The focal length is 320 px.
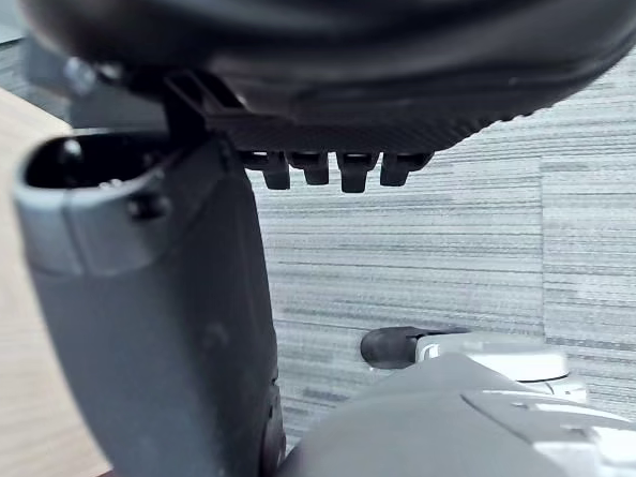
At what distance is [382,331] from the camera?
0.58 m

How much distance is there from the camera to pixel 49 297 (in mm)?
45

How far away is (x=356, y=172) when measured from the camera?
118mm

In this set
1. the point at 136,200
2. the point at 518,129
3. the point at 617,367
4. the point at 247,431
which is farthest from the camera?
the point at 518,129

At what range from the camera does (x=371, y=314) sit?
1.976 feet

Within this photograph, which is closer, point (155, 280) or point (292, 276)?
point (155, 280)

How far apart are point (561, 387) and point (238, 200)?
0.35 m

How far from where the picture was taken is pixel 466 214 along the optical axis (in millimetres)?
577

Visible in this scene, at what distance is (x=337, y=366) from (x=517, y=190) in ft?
1.48

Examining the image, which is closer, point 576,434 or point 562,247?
point 576,434

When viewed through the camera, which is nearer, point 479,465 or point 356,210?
point 479,465

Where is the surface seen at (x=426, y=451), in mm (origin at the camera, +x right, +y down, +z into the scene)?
(28, 55, 83)

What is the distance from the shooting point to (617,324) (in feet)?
1.56

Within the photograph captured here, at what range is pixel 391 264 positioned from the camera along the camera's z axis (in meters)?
0.61

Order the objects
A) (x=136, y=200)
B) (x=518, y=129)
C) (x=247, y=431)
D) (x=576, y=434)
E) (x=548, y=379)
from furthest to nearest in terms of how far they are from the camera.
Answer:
(x=518, y=129) → (x=548, y=379) → (x=576, y=434) → (x=247, y=431) → (x=136, y=200)

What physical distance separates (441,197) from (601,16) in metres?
0.59

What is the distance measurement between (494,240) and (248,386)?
1.917ft

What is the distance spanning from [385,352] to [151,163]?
56.3cm

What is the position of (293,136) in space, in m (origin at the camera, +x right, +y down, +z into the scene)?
(-0.005, -0.022, 0.069)

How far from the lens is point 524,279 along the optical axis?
528 mm

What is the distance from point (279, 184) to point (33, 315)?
0.41 meters

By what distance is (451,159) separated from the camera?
23.78 inches

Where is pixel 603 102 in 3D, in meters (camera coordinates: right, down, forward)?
(0.488, -0.233, 0.535)
